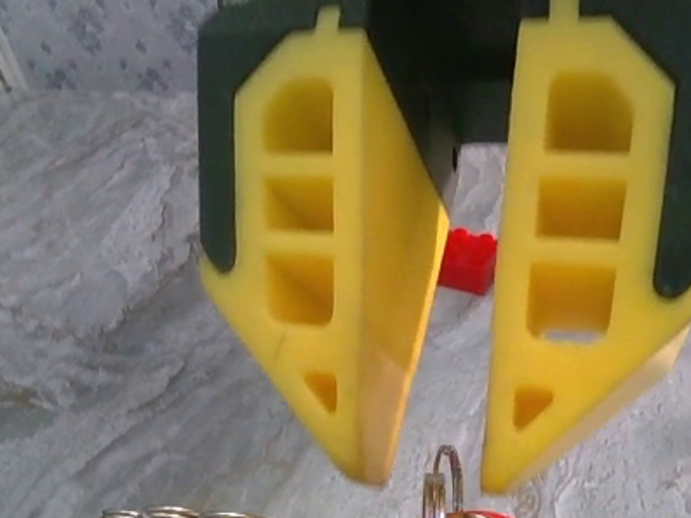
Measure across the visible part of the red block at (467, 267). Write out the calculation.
Physical span ≈ 3.2 cm
Opposite edges: (463, 290), (474, 235)
Apparent span = √((474 − 463)² + (290 − 235)²) = 56 px
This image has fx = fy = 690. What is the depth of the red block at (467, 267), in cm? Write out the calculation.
Distance = focal length × physical span ÷ apparent span = 690 × 3.2 ÷ 56 = 39.4 cm
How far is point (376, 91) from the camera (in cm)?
9.7
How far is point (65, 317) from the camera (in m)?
0.400
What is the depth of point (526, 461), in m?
0.089
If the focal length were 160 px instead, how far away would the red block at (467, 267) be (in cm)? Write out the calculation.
Distance = focal length × physical span ÷ apparent span = 160 × 3.2 ÷ 56 = 9.1 cm
